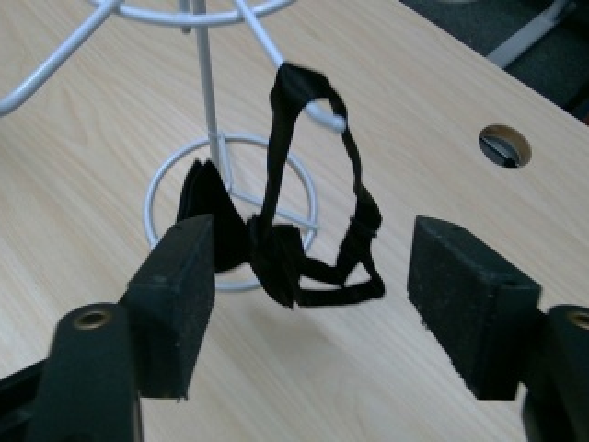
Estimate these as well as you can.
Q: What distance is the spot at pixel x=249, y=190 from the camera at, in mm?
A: Around 332 mm.
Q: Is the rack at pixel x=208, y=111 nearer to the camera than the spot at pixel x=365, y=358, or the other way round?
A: The nearer one is the rack at pixel x=208, y=111.
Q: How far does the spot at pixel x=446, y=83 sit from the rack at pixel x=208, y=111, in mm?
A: My estimate is 286 mm.
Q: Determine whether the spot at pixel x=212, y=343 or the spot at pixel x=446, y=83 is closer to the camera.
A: That's the spot at pixel x=212, y=343.
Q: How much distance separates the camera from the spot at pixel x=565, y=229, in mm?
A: Estimated at 350 mm.
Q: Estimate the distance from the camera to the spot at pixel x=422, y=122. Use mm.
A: Its depth is about 386 mm.
